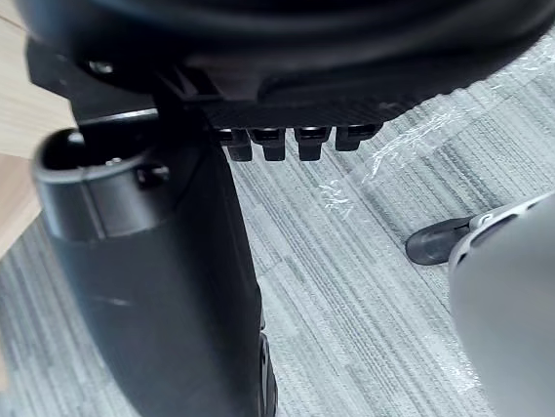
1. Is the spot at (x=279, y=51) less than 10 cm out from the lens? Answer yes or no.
yes
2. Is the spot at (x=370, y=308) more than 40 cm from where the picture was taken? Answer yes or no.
yes
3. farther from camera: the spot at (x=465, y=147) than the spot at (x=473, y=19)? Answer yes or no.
yes
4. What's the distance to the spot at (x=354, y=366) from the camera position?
The spot at (x=354, y=366) sits about 58.4 cm away.
